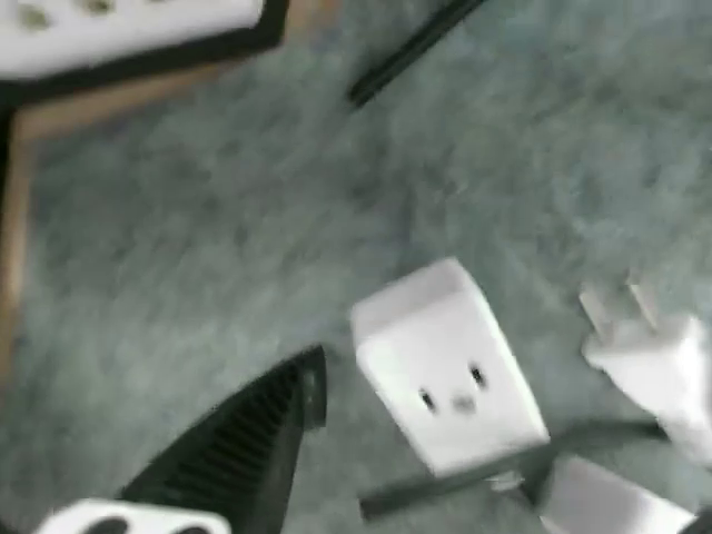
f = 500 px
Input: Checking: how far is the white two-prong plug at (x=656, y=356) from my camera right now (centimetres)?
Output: 12 cm.
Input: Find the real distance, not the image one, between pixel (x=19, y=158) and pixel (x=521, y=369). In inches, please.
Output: 5 in.
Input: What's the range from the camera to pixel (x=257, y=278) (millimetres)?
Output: 121 mm.
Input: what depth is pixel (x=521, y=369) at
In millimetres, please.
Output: 138 mm.
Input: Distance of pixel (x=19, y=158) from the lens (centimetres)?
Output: 11 cm.
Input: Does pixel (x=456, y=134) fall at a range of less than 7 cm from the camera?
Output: No.
